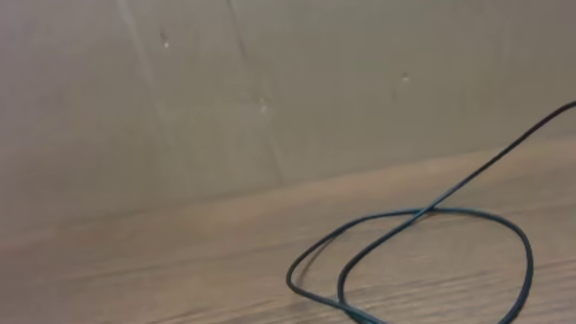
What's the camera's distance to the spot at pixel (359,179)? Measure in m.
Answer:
0.611
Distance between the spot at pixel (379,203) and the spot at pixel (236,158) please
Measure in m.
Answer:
0.230
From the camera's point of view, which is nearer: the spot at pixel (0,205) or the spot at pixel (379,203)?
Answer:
spot at pixel (379,203)
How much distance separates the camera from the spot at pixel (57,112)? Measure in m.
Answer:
0.696
